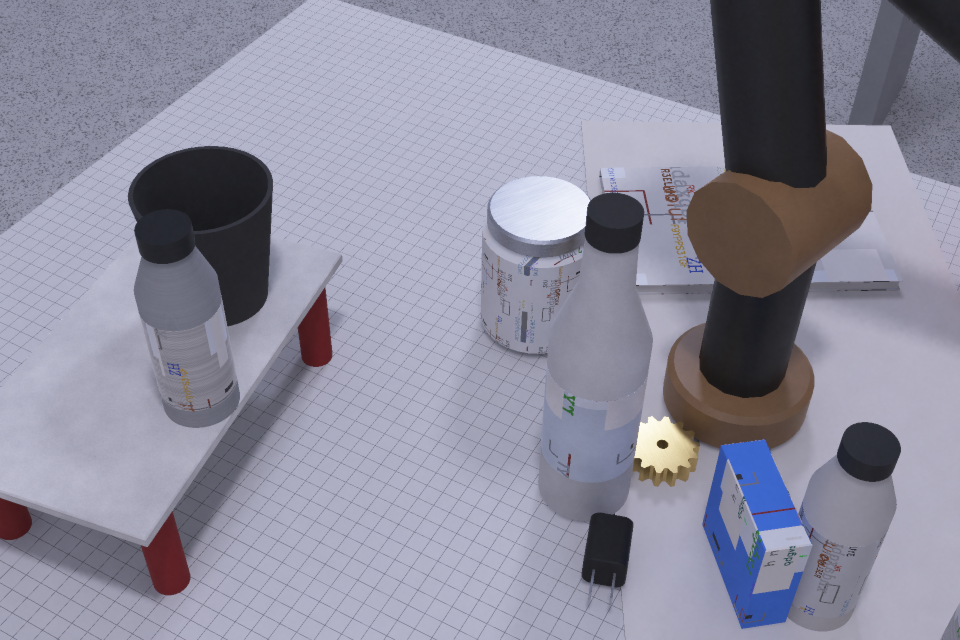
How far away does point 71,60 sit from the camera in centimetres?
283.4

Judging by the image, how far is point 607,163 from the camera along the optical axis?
40.75 inches

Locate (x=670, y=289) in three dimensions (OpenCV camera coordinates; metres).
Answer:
(0.147, -0.023, 0.915)

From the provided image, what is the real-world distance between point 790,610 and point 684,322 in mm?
255

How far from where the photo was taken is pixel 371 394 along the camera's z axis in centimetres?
84.1

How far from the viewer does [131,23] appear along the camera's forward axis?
2958 millimetres

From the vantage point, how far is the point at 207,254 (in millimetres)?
714

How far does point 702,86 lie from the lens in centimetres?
278.5

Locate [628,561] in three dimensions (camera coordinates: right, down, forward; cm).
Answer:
(8.9, 14.5, 71.6)

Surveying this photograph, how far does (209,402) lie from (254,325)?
0.088 metres

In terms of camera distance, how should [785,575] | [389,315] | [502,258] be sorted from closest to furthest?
[785,575] → [502,258] → [389,315]

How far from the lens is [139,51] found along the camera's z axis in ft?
9.403

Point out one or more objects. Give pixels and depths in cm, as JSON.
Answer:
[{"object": "bottle", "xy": [845, 525], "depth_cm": 63.7}]

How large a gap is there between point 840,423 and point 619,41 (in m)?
2.235

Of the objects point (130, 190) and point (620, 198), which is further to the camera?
point (130, 190)

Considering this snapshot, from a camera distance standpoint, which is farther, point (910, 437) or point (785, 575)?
point (910, 437)

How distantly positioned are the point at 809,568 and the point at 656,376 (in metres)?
0.215

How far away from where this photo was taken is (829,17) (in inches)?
118.84
